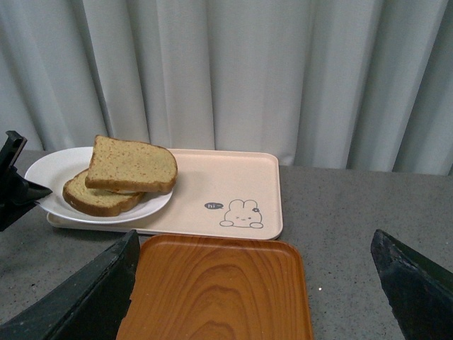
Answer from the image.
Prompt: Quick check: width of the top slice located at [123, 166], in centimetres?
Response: Probably around 14.1 cm.

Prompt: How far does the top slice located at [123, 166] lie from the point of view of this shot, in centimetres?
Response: It's about 45.8 cm away.

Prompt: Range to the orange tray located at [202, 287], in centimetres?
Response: I'd say 35.3 cm.

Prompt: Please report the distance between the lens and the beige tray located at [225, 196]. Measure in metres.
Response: Looks like 0.518 m.

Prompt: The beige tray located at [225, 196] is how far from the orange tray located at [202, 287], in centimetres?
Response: That's roughly 19.5 cm.

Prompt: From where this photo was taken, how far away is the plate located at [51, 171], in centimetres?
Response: Roughly 49.6 cm.

